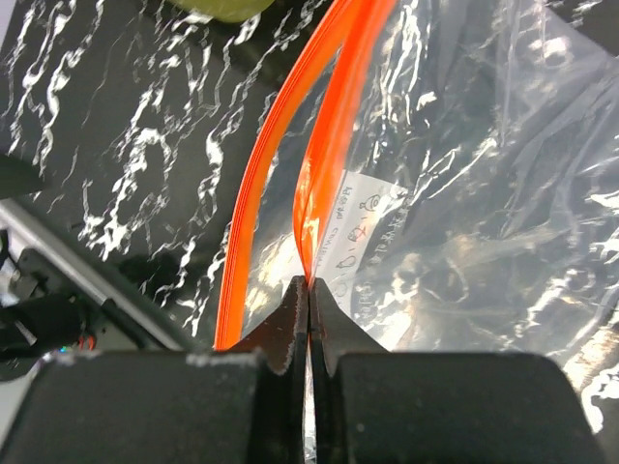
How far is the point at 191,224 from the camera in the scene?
38.7 cm

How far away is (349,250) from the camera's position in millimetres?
340

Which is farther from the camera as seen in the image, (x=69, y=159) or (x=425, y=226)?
(x=69, y=159)

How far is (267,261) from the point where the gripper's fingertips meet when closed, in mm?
219

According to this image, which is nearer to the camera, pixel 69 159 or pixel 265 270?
pixel 265 270

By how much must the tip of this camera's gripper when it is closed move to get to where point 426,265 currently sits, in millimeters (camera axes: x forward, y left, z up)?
(169, -97, -5)

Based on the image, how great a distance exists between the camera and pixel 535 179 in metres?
0.29

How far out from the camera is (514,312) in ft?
0.98

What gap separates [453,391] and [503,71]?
32.1cm

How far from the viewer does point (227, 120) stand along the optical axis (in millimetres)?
364

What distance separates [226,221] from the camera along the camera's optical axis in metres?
0.37

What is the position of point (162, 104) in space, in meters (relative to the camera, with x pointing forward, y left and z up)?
(0.385, 0.154, 0.134)

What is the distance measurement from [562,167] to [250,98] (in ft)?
0.88

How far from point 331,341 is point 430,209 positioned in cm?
25.2

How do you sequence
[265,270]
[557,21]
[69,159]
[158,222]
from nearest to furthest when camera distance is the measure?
[557,21]
[265,270]
[158,222]
[69,159]

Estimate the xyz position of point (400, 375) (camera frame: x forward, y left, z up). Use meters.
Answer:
(0.033, -0.008, -0.012)

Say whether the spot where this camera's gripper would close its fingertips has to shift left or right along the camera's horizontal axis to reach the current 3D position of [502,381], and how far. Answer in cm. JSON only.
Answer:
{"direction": "right", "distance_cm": 1.8}

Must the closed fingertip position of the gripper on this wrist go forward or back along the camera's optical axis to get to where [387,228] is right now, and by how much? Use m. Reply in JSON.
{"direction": "forward", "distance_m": 0.178}

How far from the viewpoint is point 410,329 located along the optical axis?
32.7 cm

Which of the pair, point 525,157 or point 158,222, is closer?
point 525,157

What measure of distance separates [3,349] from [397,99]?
1.330ft

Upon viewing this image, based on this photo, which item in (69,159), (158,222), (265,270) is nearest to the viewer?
(265,270)

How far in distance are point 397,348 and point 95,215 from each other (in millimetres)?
357

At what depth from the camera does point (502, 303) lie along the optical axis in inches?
11.89

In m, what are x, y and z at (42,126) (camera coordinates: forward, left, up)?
(0.441, 0.320, 0.130)

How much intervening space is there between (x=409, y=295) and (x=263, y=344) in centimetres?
26.0

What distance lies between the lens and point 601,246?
278 mm
